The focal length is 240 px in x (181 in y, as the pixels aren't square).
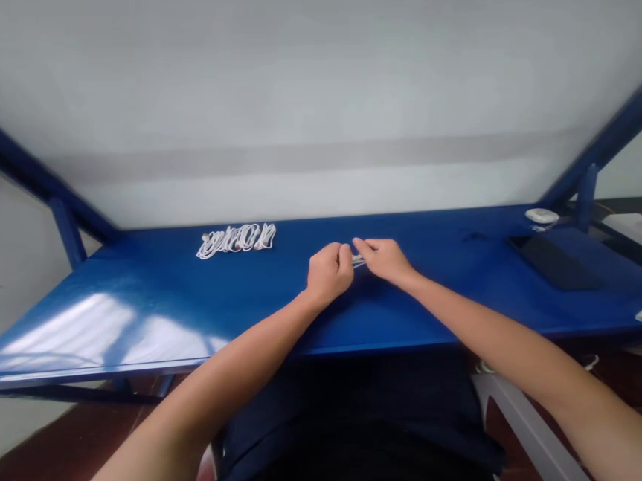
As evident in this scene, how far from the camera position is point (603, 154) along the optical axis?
0.49 m

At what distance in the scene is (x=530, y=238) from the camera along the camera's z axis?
508 mm

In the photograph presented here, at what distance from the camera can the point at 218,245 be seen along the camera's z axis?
54.6 centimetres

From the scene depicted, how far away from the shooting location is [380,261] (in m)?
0.36

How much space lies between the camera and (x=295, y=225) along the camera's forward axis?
0.59 metres

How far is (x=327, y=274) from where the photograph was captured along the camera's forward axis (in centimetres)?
34.8

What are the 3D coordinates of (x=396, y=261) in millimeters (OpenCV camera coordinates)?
(118, 42, 365)

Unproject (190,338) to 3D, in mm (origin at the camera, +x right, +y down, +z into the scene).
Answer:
(-422, 422, 820)

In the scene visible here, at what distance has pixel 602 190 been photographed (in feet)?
2.70

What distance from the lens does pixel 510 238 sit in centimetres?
51.5

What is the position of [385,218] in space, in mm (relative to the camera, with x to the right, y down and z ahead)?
(167, -73, 597)

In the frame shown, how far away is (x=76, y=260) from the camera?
22.65 inches
